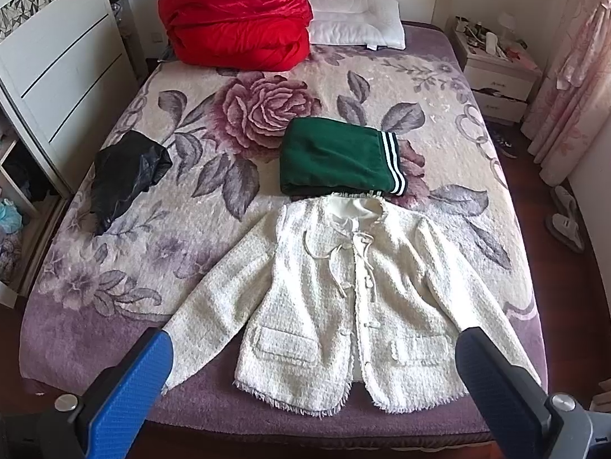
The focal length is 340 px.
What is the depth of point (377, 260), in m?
0.751
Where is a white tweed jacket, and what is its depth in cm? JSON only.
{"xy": [344, 297], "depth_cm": 71.5}
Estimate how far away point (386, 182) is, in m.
0.846
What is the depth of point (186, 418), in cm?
59.7
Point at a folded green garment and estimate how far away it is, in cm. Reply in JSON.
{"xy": [338, 157], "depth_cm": 86.6}
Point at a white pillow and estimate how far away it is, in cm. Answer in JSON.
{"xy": [358, 22], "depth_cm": 128.1}
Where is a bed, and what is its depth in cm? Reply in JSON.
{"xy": [87, 342], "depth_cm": 67.5}
